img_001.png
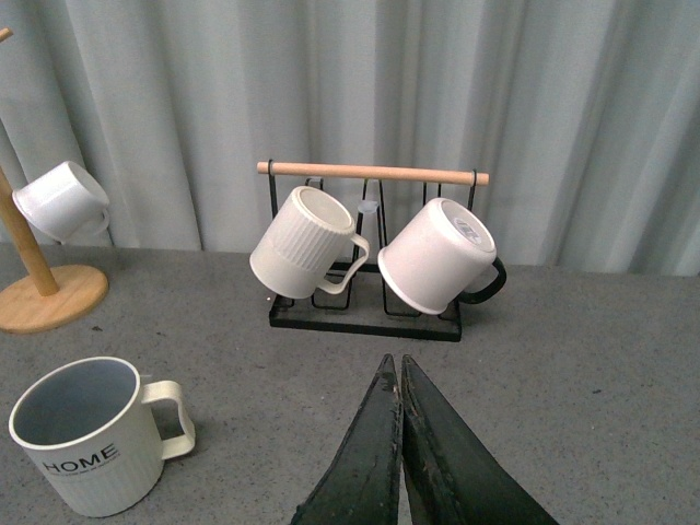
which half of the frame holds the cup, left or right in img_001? Left
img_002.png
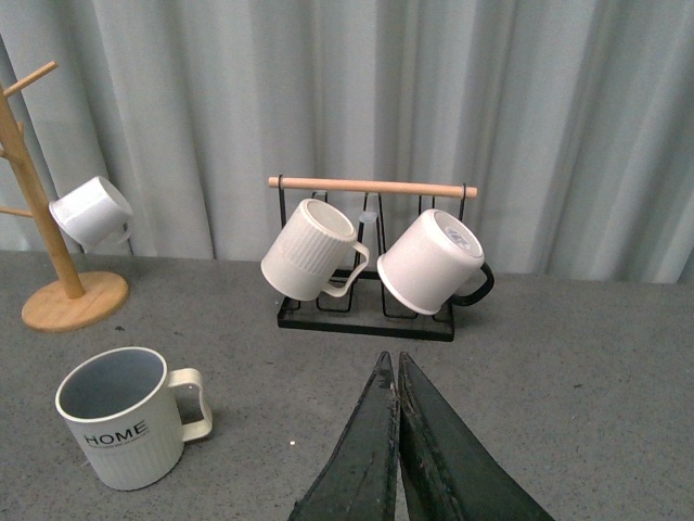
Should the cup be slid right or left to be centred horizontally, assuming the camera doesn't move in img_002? Right
